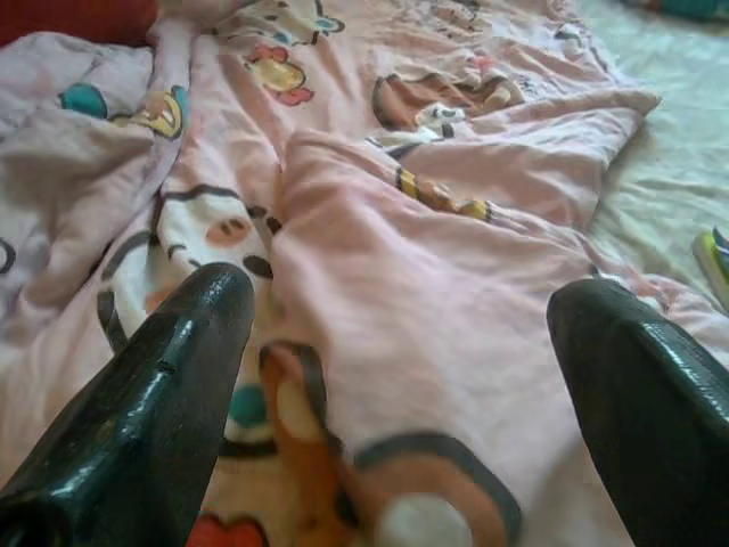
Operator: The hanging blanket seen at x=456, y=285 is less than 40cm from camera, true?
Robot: Yes
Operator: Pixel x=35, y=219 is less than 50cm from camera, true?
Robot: Yes
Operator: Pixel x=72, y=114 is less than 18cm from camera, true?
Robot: No
